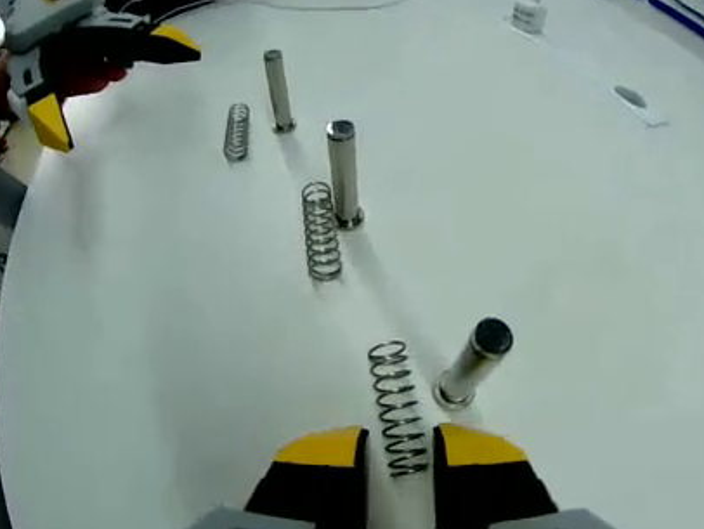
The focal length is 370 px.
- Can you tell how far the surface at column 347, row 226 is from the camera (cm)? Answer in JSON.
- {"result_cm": 18.2}
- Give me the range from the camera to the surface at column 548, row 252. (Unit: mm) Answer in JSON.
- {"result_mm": 169}
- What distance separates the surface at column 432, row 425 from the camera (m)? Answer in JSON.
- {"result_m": 0.128}
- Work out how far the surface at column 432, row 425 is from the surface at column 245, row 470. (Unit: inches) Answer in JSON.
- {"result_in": 3.0}
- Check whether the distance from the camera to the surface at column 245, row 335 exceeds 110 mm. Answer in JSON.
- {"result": true}
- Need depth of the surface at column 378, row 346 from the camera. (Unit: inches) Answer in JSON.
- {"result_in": 5.9}
